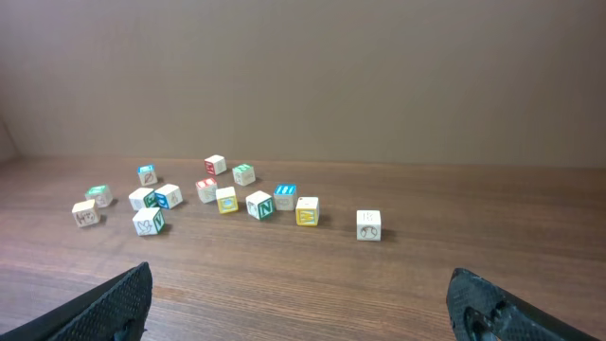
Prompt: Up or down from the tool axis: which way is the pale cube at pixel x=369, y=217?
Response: down

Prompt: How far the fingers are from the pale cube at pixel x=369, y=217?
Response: 31.8 cm

